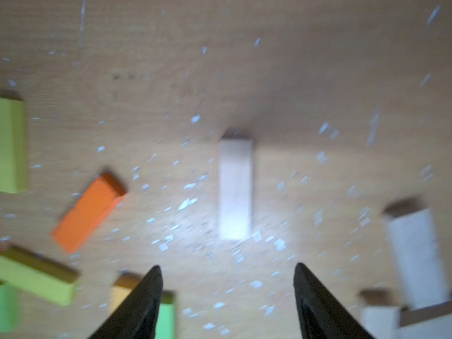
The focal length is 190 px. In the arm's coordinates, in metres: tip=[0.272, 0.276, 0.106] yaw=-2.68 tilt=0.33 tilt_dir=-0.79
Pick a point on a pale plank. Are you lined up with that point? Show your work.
Pale plank: at (236, 185)
Where the gripper would land: (234, 207)
Error right in the image ≈ 0.002 m
Error up in the image ≈ 0.020 m
Image right, in the arm's axes = (cos(yaw), sin(yaw)) = (cos(-2.68), sin(-2.68)) = (-0.895, -0.445)
Image up, in the arm's axes = (-sin(yaw), cos(yaw)) = (0.445, -0.895)
Move = error right × image right + error up × image up = 0.002 × (-0.895, -0.445) + 0.020 × (0.445, -0.895) = (0.007, -0.019) m
Target = tip + move = (0.272, 0.276) + (0.007, -0.019) = (0.279, 0.257) m
Distance to move = √(0.007² + (-0.019)²) = 0.02025 m
Lined up (within 0.02 m)? 0.02025 ≥ 0.02, so no
